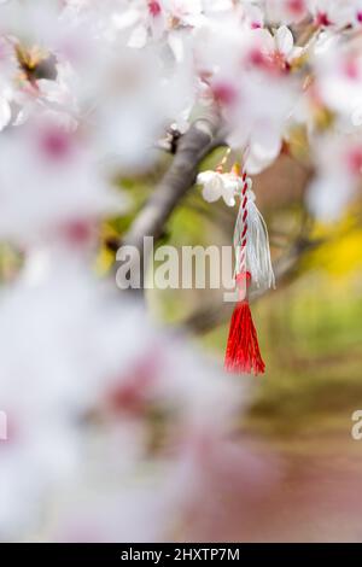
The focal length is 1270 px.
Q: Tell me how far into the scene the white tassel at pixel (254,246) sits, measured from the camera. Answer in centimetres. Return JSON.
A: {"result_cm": 50}
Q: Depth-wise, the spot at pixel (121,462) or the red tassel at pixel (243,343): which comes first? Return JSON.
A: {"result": "spot at pixel (121,462)"}
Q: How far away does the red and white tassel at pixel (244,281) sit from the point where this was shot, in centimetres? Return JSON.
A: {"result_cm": 52}
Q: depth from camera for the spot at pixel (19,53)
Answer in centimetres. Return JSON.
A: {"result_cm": 45}
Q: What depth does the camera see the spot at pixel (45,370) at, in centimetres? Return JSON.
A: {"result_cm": 31}
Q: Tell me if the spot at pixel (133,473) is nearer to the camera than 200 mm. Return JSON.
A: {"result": false}
